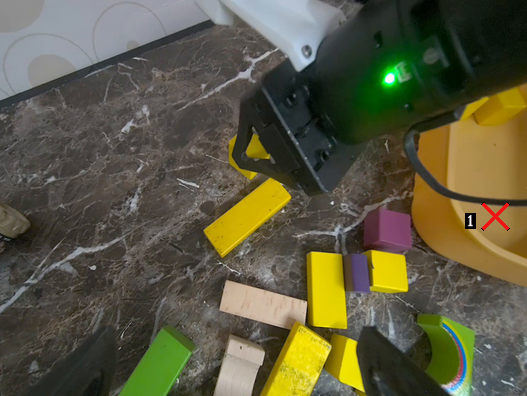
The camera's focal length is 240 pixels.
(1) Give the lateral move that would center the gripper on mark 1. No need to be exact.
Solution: 11 in to the right
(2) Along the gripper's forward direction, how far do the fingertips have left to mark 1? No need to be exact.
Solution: 6 in
